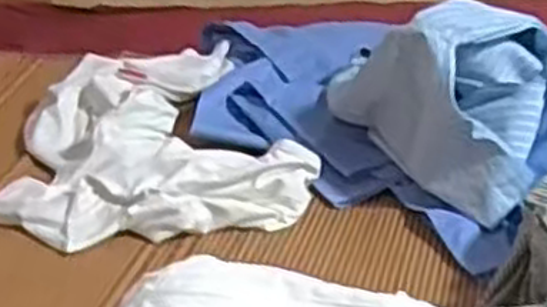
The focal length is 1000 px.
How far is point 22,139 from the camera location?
1.16 metres

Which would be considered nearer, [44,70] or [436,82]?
[436,82]

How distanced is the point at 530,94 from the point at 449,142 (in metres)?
0.11

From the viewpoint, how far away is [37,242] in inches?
37.79

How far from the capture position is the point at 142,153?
1.05 m

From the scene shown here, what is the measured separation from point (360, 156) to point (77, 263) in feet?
0.96

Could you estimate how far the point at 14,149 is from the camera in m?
1.15

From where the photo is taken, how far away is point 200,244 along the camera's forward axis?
3.055 ft

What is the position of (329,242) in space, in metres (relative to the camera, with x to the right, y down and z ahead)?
(0.051, 0.082, 0.928)

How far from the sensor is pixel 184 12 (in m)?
1.62

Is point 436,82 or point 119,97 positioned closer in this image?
point 436,82

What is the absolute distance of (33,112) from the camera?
118.7 cm

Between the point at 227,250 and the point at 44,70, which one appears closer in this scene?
the point at 227,250

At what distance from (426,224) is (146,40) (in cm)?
77.1

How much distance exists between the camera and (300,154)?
966mm

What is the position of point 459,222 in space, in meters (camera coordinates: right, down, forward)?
(0.165, 0.061, 0.889)

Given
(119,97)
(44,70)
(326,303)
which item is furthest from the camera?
(44,70)

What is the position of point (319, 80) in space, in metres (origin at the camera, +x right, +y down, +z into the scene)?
(0.051, -0.082, 1.128)

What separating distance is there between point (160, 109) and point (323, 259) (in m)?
0.30

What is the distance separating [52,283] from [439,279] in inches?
13.25

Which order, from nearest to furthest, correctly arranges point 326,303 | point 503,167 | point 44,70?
1. point 326,303
2. point 503,167
3. point 44,70

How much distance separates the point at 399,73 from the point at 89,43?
717 millimetres

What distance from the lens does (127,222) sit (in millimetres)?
958
